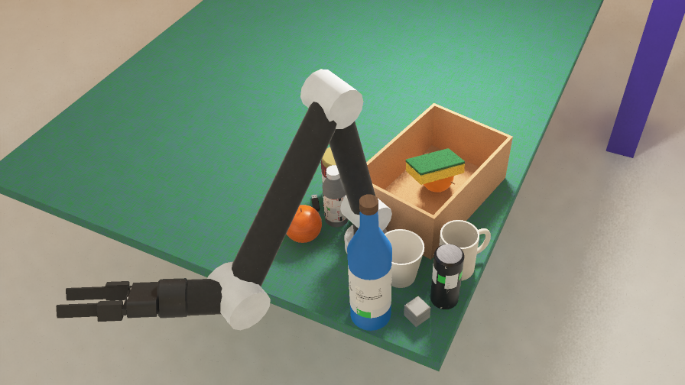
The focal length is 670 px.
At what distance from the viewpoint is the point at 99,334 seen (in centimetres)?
206.1

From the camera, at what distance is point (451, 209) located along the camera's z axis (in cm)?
130.6

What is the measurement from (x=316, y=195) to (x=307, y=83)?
18.17 inches

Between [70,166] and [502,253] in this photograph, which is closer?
[70,166]

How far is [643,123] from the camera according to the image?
2.42 m

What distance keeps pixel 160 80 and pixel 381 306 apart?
999 millimetres

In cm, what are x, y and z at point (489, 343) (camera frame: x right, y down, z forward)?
(43.9, 45.0, 198.2)

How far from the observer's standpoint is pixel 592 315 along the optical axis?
2037mm

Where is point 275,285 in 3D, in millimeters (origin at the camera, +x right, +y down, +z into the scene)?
(-131, 183, 1307)

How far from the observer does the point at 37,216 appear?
2.44 metres

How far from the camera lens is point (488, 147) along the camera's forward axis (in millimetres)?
1468

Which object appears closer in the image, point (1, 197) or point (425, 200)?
point (425, 200)

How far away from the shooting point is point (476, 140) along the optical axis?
1478 mm

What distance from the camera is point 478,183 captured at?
4.495 ft

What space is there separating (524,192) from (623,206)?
344 mm

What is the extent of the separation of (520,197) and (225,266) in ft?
5.42

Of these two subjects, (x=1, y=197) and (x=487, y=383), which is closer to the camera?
(x=487, y=383)
